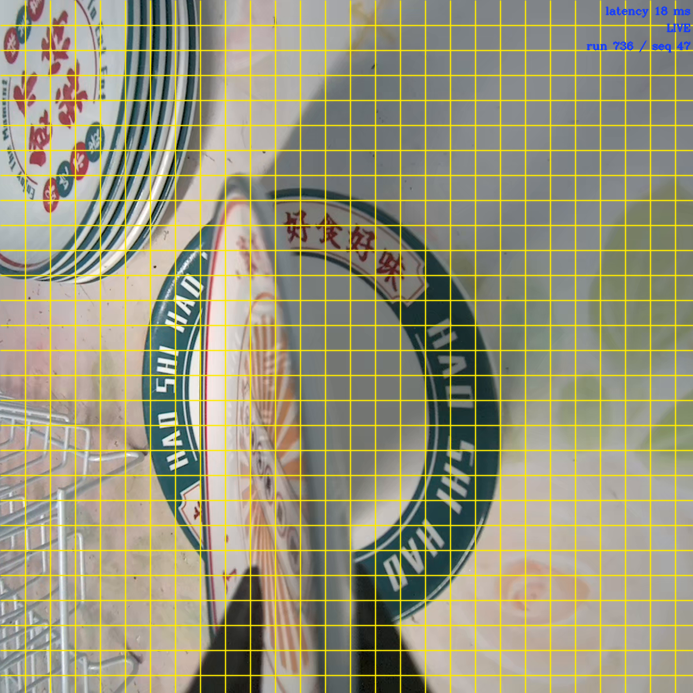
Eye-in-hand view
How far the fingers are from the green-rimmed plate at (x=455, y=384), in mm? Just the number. 83
